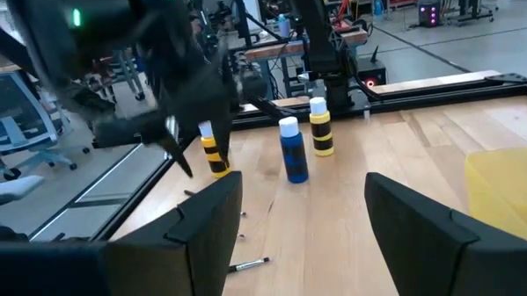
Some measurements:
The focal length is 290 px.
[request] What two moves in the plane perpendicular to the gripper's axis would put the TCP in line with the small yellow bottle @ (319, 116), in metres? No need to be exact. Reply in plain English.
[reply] It's 0.05m right and 0.08m down.
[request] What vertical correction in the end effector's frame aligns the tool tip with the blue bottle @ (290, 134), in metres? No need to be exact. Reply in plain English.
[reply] It's 0.09m down.
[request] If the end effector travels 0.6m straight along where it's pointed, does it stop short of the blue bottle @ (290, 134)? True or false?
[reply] false
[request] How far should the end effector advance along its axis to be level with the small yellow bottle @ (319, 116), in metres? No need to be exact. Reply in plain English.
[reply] Estimated 0.35m.
